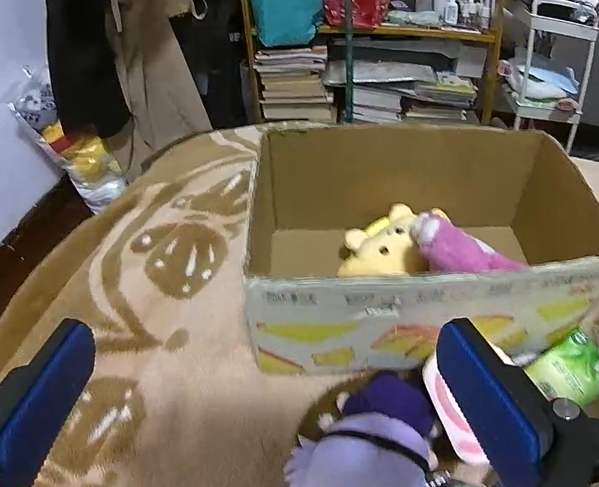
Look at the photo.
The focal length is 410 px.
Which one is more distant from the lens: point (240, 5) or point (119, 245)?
Point (240, 5)
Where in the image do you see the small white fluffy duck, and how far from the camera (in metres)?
No small white fluffy duck in view
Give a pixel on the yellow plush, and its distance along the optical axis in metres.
(378, 247), 0.300 m
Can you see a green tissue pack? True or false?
True
